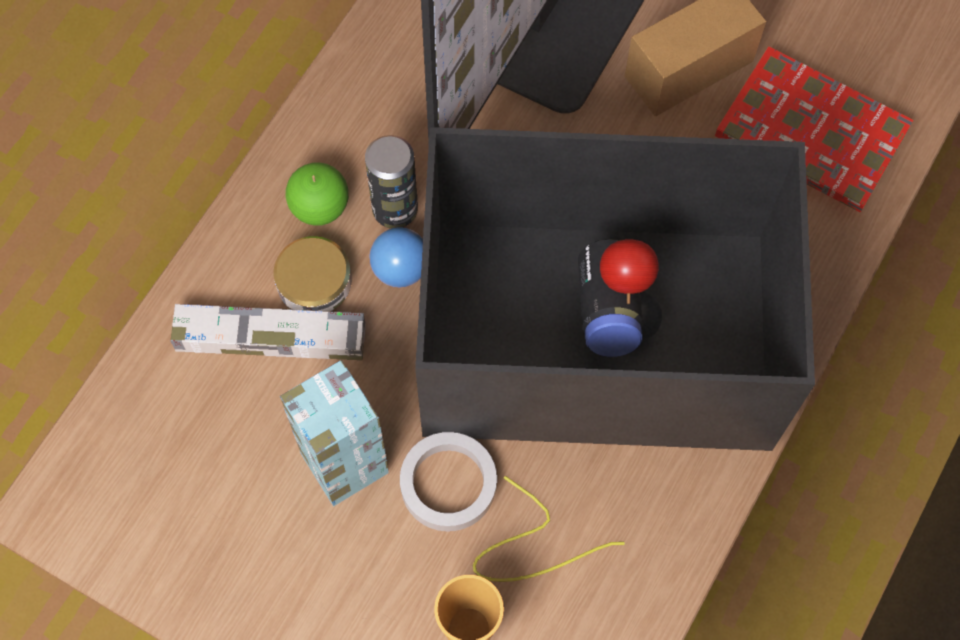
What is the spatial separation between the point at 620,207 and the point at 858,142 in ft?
1.011

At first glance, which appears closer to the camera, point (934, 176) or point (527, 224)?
point (527, 224)

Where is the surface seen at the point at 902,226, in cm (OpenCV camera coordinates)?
(73.9, -16.4, 266.1)

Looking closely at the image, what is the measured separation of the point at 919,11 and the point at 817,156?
255 mm

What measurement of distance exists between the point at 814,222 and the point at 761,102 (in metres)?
0.158

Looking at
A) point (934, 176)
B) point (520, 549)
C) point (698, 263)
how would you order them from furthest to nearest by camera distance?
point (934, 176) > point (698, 263) > point (520, 549)

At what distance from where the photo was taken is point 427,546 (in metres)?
1.608

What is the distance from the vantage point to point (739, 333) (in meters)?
1.695

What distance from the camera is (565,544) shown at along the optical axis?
63.35 inches

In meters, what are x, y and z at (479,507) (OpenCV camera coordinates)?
(-0.001, 0.197, 1.599)

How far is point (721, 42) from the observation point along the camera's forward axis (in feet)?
5.683

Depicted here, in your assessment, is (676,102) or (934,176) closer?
(676,102)

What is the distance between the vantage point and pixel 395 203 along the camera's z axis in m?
1.677

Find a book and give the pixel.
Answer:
(820, 119)

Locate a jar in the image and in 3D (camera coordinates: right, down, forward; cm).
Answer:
(606, 307), at (13.1, -1.3, 157.6)

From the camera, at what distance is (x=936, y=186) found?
105.91 inches

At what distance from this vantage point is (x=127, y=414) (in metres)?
1.660

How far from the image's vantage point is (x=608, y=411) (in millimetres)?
1544

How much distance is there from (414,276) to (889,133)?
1.912 feet
